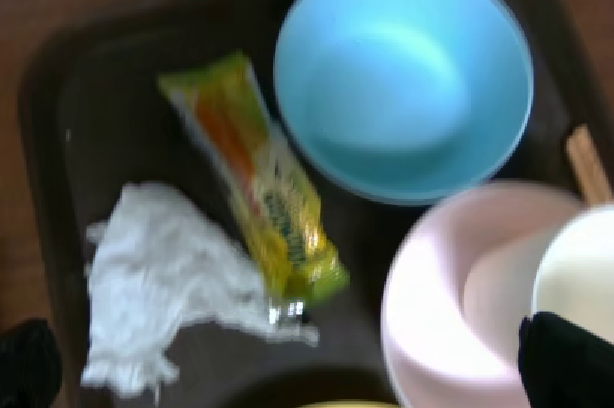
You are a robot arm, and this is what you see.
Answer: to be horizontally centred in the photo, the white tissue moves right.
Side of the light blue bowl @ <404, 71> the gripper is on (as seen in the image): left
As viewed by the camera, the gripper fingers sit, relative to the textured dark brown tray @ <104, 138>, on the right.
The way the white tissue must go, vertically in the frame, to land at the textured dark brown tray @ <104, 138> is up.
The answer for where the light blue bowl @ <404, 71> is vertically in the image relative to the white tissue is up.
